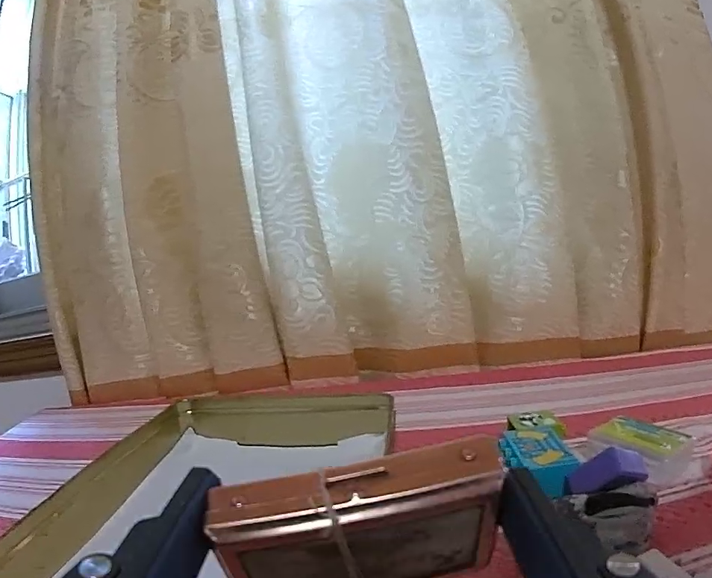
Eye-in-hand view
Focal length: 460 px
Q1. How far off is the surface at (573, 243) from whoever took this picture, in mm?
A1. around 573mm

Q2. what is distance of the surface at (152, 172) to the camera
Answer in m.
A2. around 0.536m

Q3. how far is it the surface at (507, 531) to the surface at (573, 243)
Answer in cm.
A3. around 55.9cm

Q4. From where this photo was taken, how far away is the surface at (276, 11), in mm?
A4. around 540mm

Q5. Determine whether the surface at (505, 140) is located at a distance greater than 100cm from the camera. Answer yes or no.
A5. no

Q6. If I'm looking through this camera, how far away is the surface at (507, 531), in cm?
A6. around 9.5cm

